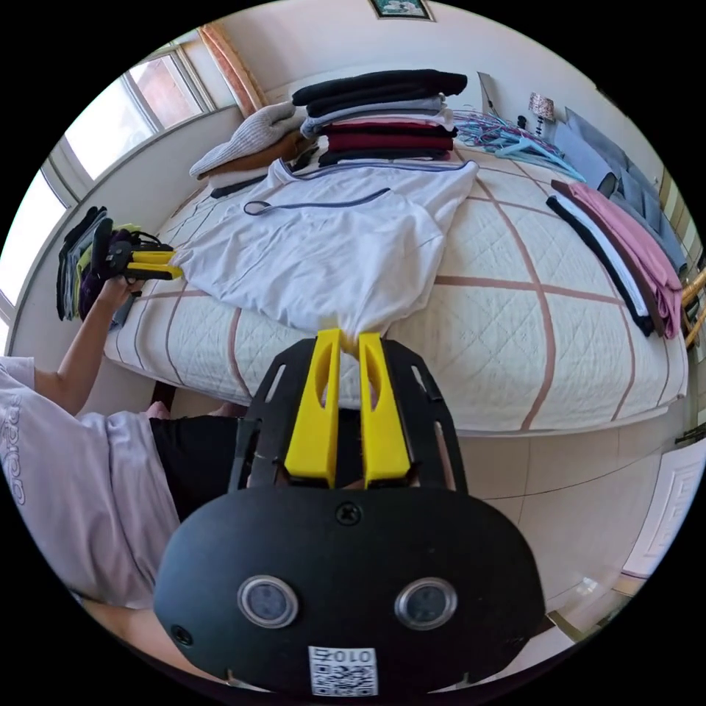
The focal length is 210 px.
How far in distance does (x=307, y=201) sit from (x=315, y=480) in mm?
408

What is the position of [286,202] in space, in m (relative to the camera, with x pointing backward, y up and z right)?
(-0.324, 0.306, -0.129)

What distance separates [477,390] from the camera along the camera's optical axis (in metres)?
0.185

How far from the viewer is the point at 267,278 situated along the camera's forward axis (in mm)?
234

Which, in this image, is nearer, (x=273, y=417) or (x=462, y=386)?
(x=273, y=417)

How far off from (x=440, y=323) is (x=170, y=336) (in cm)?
41.9

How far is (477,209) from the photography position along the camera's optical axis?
23.4cm

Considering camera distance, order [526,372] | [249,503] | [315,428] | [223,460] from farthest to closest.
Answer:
[223,460]
[526,372]
[315,428]
[249,503]

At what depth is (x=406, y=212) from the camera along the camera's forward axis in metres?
0.225

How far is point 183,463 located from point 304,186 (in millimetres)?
550

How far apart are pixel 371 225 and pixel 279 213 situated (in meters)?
0.197

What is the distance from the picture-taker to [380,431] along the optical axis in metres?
0.071

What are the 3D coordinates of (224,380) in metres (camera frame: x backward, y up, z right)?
(-0.262, -0.029, -0.182)

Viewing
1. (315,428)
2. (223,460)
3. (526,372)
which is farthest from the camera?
(223,460)

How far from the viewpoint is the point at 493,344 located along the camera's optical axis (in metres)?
0.175

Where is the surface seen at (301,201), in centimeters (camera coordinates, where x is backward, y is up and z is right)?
(-31.1, 29.3, -9.5)

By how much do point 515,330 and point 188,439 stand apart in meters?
0.442

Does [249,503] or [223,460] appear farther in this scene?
[223,460]

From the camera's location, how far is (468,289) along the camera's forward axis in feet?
0.631

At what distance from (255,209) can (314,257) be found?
267mm

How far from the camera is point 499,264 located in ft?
0.637

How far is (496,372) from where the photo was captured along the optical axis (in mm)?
175

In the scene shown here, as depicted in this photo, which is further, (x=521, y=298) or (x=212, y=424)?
(x=212, y=424)
